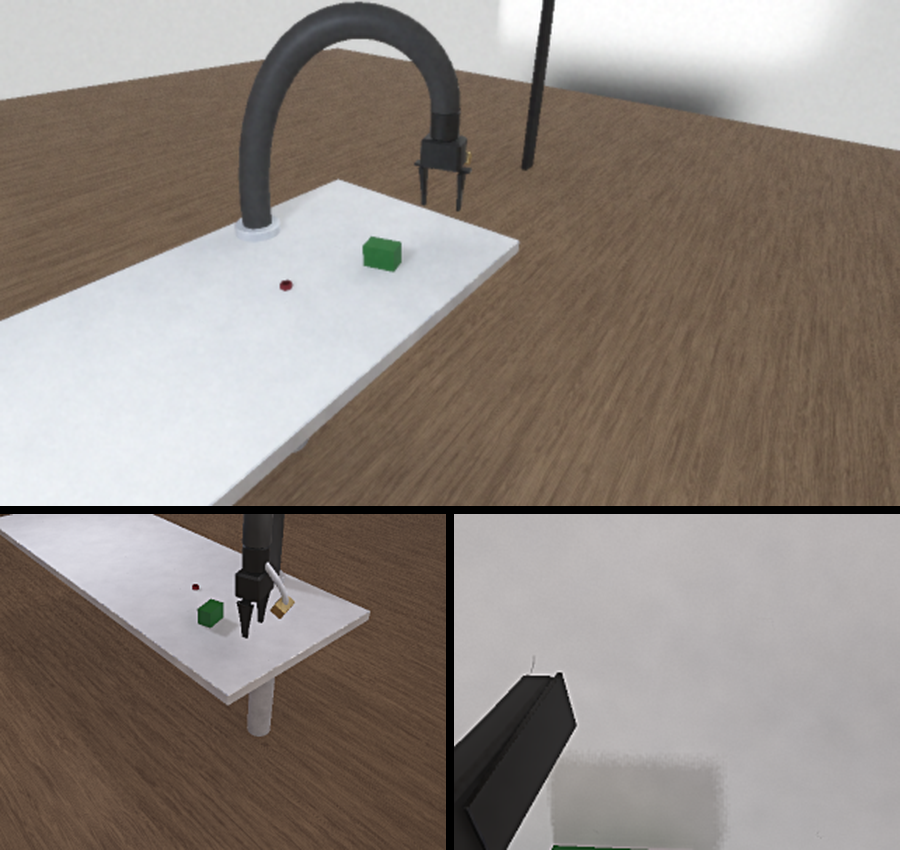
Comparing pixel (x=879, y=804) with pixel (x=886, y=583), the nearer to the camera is pixel (x=886, y=583).
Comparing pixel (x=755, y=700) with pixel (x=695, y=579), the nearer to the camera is pixel (x=695, y=579).
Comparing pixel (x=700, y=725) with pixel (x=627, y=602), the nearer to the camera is pixel (x=627, y=602).
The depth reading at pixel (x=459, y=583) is 17.4 cm.
